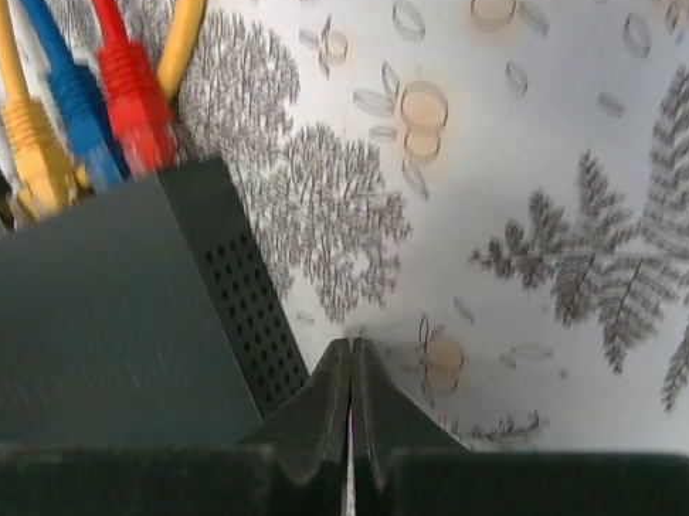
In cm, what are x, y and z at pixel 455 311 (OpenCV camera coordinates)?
(2.7, 1.3, 13.3)

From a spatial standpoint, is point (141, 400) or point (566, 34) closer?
point (566, 34)

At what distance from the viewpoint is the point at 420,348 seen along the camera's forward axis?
0.14m

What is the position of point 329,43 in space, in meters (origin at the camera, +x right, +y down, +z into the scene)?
(-0.003, -0.048, 0.126)

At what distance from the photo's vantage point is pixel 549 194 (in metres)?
0.11

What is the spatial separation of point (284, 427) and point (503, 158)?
0.07 m

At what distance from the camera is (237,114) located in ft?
0.47

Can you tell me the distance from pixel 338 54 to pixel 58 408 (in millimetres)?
144

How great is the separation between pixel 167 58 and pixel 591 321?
0.395ft

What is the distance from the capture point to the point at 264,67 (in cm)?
13.6

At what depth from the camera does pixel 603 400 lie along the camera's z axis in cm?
12.3

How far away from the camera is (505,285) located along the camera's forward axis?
12.5cm

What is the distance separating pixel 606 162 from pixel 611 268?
2.2 centimetres

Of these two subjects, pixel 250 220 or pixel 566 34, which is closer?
pixel 566 34

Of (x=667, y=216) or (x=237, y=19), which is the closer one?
(x=667, y=216)

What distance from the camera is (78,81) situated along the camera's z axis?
0.15m

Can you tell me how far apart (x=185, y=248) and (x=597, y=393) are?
0.10 m

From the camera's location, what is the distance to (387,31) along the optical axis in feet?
0.39

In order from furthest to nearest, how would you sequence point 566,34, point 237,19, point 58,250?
1. point 58,250
2. point 237,19
3. point 566,34

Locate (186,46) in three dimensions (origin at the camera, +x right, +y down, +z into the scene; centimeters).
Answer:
(-4.0, -5.3, 14.2)

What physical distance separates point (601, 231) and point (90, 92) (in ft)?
0.42

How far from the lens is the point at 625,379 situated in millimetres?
119

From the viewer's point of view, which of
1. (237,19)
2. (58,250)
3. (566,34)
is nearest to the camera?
(566,34)
